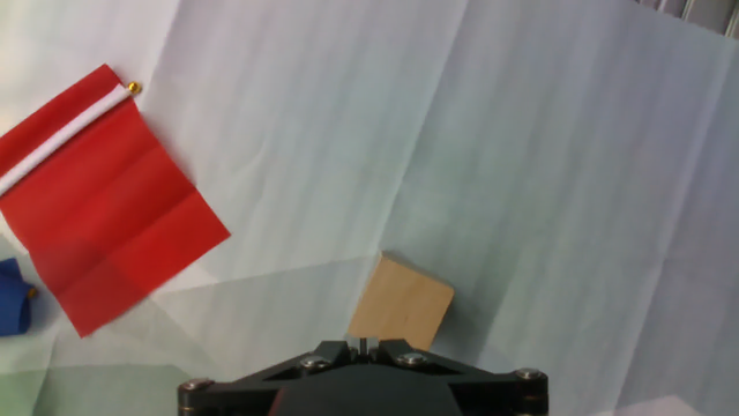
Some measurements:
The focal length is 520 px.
The camera is separated from the spot at x=341, y=288 by forty-three centimetres.
The estimated distance from the spot at x=575, y=93 to the spot at x=53, y=96 is forty-two centimetres.
By my estimate, the spot at x=575, y=93 is forty-three centimetres from the camera.
Seen from the camera, the spot at x=573, y=386 lies at a depth of forty-three centimetres.
